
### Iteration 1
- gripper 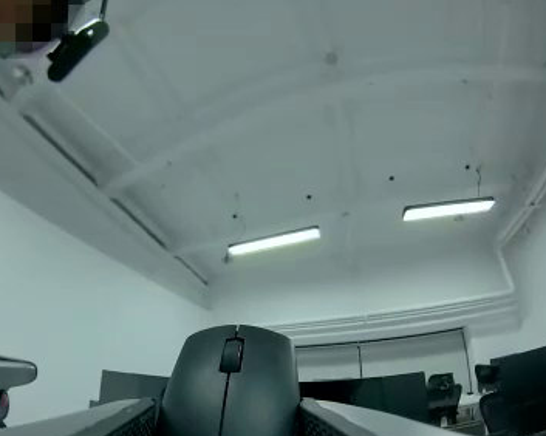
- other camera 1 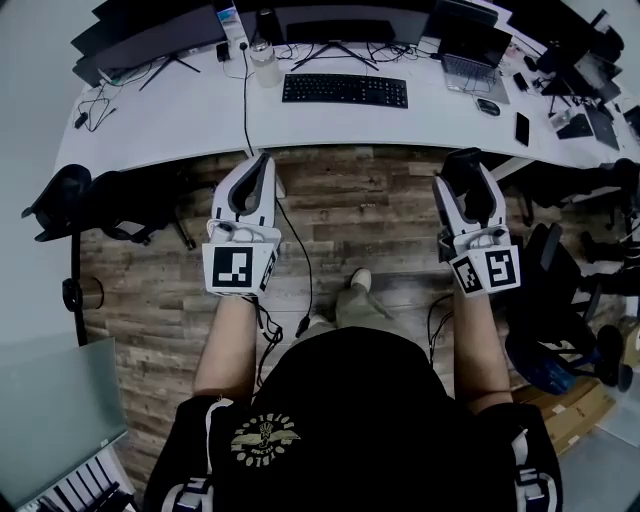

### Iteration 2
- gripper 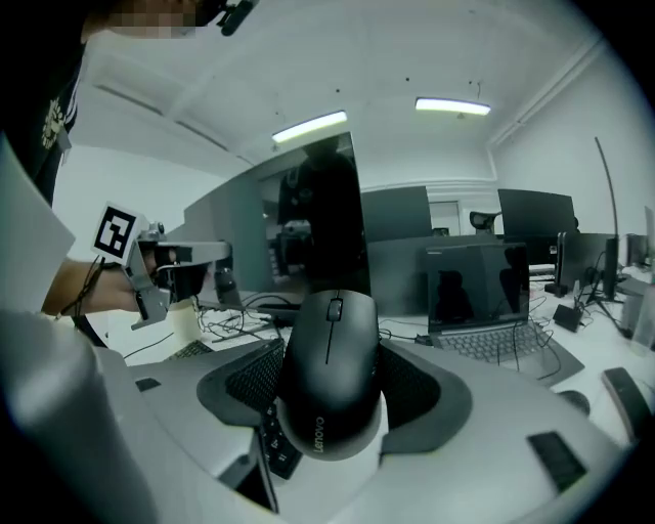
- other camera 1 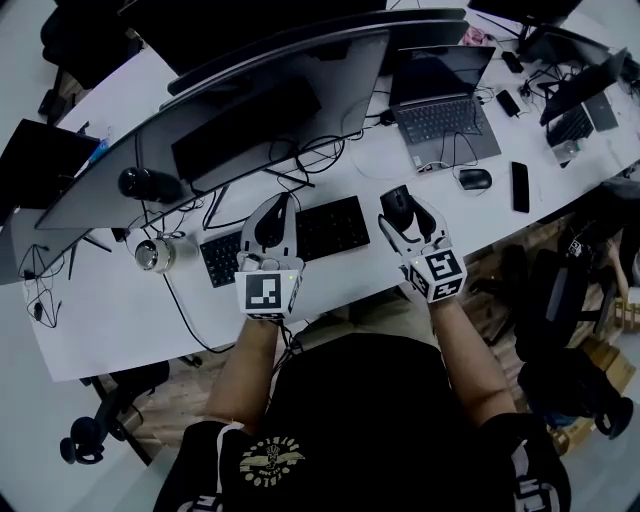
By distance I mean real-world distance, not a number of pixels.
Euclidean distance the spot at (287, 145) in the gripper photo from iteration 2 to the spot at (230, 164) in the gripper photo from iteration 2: 131 cm.
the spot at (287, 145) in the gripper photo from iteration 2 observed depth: 296 cm.
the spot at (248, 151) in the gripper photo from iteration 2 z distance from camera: 295 cm.
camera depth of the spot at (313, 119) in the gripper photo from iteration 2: 178 cm.
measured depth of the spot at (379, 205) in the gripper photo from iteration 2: 62 cm.
